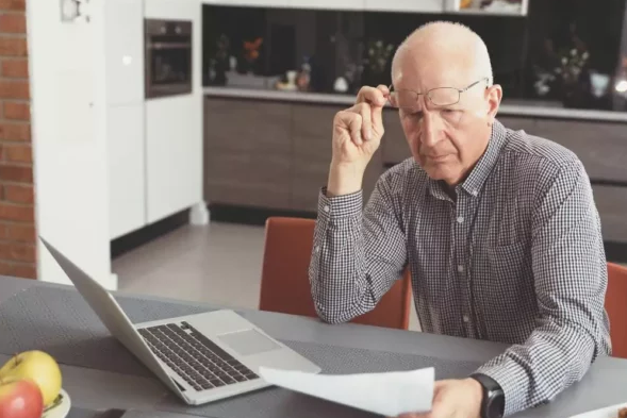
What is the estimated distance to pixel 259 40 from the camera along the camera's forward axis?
17.5ft

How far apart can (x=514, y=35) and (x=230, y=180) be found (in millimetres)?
2080

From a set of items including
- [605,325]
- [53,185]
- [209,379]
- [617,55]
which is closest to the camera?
[209,379]

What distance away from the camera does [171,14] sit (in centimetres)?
452

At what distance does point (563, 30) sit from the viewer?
15.9 feet

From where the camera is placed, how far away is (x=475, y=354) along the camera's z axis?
1.31 meters

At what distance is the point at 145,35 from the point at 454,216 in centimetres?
305

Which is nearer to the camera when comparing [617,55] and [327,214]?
[327,214]

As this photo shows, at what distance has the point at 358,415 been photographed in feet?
3.59

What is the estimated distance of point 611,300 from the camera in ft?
5.01

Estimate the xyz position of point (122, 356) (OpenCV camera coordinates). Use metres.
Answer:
(-0.31, 0.24, 1.27)

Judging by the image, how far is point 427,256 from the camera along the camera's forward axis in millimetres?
1603

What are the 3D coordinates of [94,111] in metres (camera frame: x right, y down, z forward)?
(-0.92, -0.41, 3.23)

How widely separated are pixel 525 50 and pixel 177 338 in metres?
4.14

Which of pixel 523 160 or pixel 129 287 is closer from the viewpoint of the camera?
pixel 523 160

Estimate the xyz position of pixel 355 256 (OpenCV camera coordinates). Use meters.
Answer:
(0.08, 0.09, 1.51)

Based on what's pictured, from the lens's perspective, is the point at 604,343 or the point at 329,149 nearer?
the point at 604,343

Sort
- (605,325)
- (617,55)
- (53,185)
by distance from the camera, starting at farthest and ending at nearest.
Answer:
(617,55) > (53,185) > (605,325)

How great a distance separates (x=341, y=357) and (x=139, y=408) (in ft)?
1.15

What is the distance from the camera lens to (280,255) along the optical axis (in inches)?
73.0

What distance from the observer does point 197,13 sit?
4874 mm

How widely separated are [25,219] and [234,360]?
6.42 ft

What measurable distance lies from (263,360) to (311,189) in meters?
3.70
